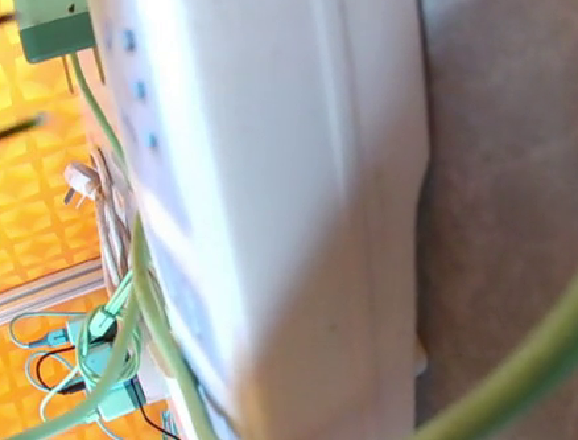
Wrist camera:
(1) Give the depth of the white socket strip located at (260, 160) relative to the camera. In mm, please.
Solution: 57 mm
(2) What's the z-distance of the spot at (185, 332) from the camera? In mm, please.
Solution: 90 mm
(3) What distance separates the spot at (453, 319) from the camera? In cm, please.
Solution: 7 cm
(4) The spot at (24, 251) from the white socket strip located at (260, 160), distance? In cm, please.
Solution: 75 cm
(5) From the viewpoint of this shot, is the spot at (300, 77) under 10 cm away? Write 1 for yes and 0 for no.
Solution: 1
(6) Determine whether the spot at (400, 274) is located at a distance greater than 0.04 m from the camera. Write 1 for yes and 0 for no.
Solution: 1
